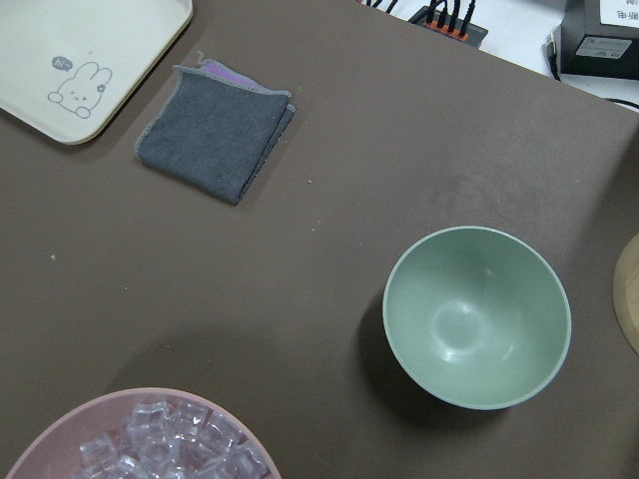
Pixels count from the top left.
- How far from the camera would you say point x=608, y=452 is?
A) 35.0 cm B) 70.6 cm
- A) 35.0 cm
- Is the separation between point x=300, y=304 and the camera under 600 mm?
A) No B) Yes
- B) Yes
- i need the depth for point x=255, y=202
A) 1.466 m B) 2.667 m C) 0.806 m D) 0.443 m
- D) 0.443 m
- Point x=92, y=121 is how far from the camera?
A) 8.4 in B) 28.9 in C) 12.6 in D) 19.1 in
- D) 19.1 in
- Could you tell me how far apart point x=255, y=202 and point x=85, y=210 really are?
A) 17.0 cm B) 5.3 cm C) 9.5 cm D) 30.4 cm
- A) 17.0 cm
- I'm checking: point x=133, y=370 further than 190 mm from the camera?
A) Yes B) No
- A) Yes
